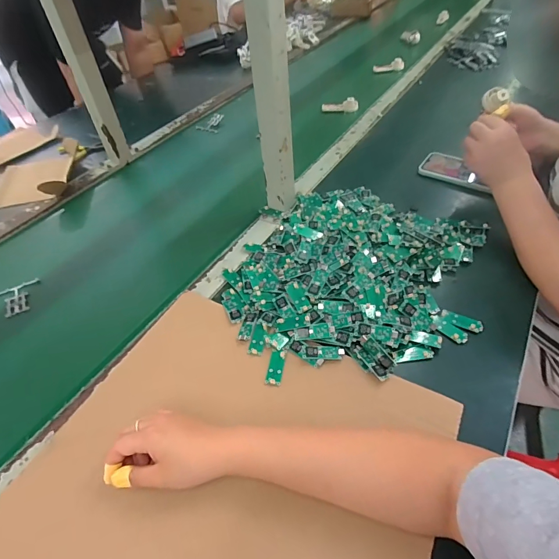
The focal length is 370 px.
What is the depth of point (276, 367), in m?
0.457
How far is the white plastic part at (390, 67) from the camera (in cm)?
116.3
